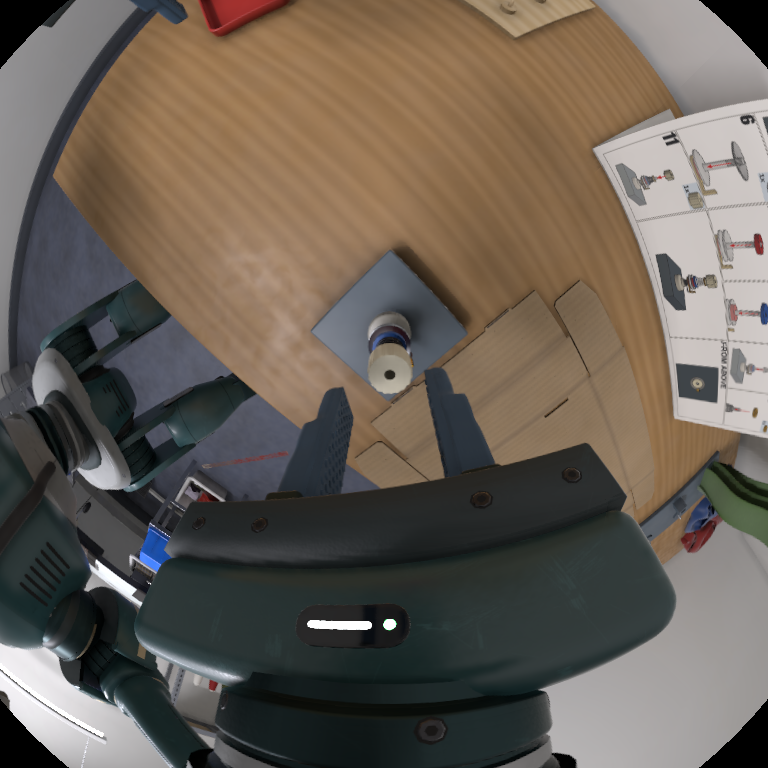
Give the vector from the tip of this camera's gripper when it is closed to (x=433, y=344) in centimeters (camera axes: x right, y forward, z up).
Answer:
(4.2, 10.7, 4.0)

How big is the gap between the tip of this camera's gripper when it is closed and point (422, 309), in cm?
11.9

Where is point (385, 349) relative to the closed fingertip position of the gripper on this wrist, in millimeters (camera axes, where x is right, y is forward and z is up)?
(-1, 26, 26)

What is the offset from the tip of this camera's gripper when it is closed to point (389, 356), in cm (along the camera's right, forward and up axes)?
(0.1, 1.9, 2.1)

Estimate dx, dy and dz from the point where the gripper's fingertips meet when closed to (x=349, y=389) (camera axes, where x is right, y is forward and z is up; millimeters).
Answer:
(-38, 158, 0)

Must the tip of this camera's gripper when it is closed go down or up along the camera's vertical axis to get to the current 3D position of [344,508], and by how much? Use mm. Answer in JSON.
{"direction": "down", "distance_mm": 22}

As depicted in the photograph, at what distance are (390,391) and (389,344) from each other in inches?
1.16

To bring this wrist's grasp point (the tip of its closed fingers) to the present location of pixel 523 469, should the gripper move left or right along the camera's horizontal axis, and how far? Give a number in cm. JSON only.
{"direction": "right", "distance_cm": 2.9}

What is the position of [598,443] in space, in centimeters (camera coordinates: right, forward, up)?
(30.3, 34.2, -8.4)

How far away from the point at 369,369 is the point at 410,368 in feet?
0.08

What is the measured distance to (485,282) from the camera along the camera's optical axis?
0.26m

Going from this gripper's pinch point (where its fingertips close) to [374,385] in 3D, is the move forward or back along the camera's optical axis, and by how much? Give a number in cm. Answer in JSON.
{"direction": "forward", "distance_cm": 2.8}

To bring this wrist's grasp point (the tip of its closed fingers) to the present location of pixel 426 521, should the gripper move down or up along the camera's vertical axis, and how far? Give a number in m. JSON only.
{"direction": "down", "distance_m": 0.022}

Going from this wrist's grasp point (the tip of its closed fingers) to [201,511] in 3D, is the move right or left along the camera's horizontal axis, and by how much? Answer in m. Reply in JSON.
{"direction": "left", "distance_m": 0.053}

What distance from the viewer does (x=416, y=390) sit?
30.7 cm

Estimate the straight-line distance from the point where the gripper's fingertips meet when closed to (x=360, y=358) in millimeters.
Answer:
120

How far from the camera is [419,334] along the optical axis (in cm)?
25.6

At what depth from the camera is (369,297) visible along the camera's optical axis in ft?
0.79

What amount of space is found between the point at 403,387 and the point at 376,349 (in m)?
0.03

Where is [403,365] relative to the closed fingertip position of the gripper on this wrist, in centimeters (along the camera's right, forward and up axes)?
(1.0, 2.2, 1.6)
